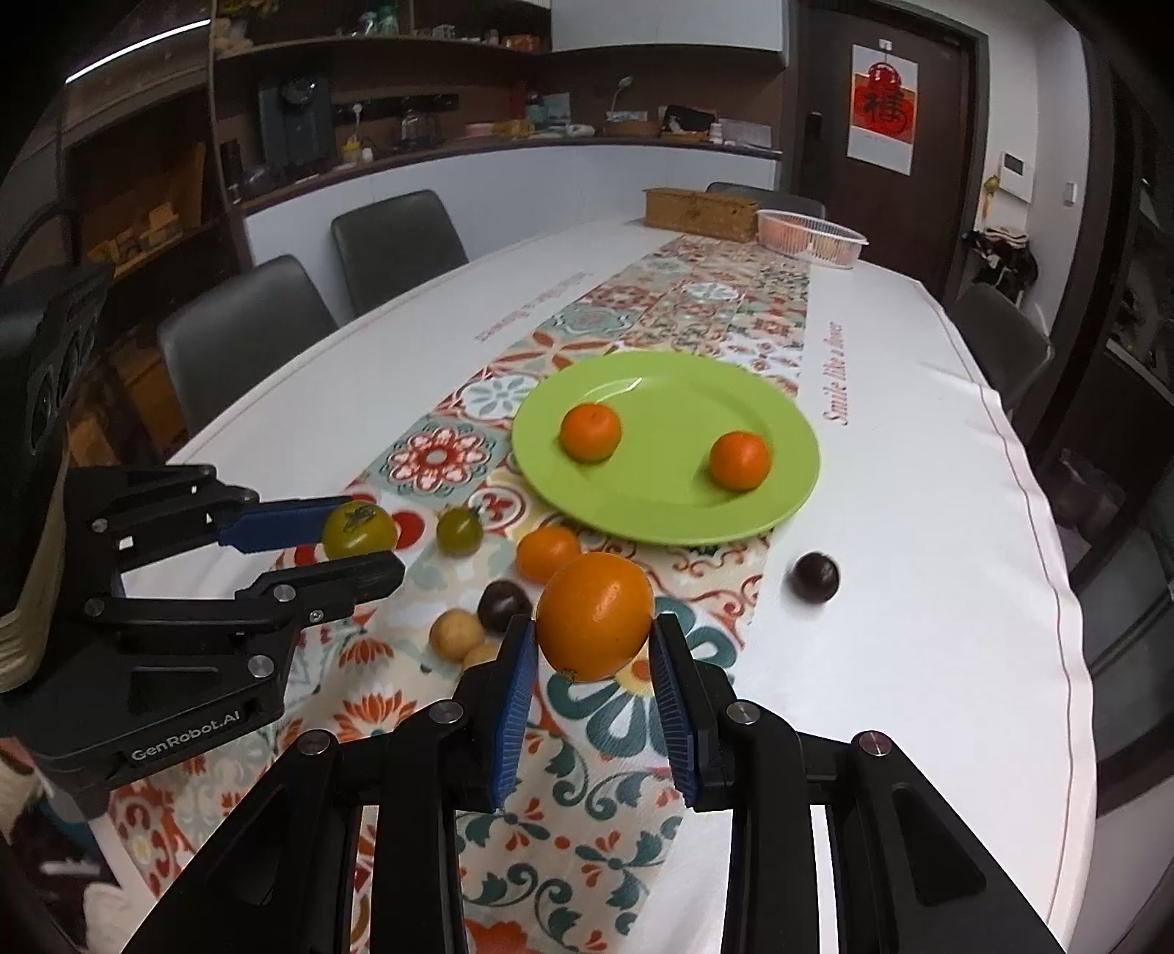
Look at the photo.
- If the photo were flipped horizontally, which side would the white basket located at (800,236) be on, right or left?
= left
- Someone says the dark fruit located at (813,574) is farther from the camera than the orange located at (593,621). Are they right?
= yes
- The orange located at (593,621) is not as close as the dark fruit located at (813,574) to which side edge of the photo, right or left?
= right
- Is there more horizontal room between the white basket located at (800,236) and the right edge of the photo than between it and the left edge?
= no
